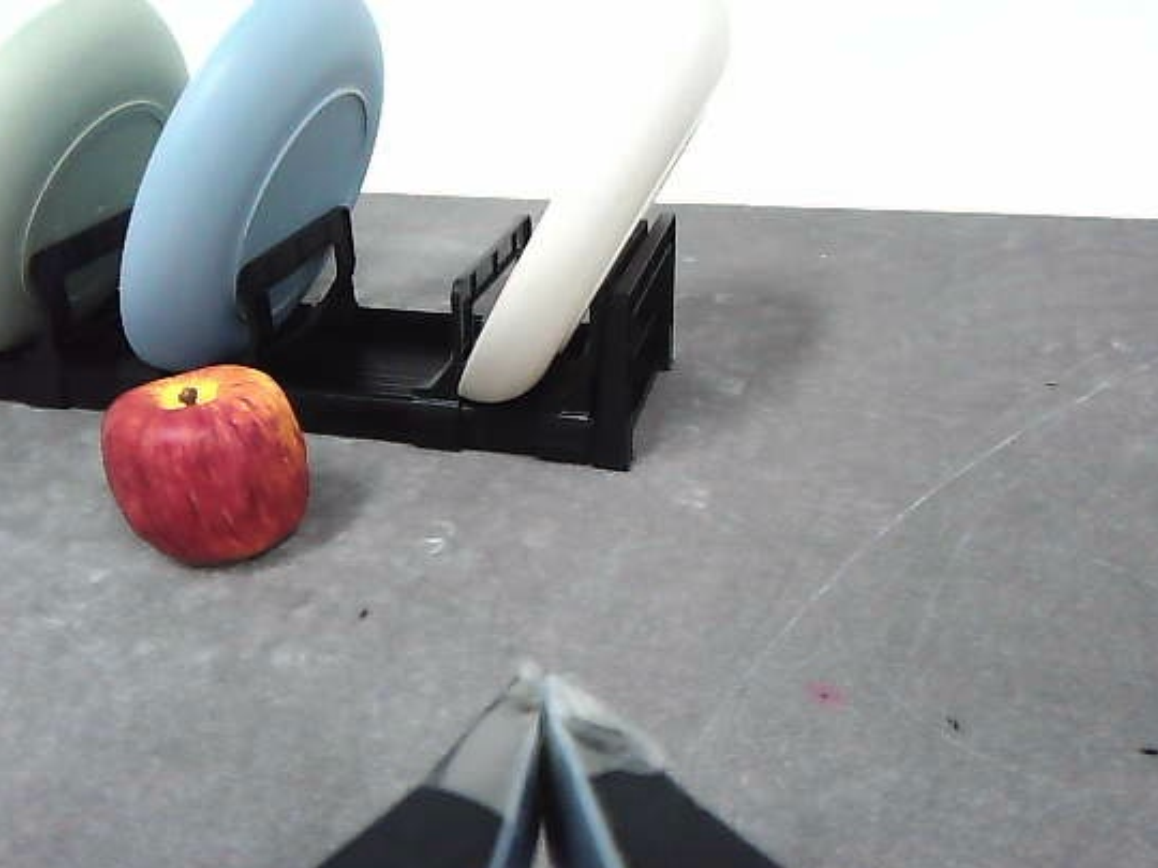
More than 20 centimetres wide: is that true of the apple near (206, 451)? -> Nope.
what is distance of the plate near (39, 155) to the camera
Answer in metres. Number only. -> 0.417
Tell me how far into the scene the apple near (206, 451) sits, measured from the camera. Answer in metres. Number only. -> 0.337
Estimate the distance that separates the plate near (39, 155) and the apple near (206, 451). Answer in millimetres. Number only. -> 184
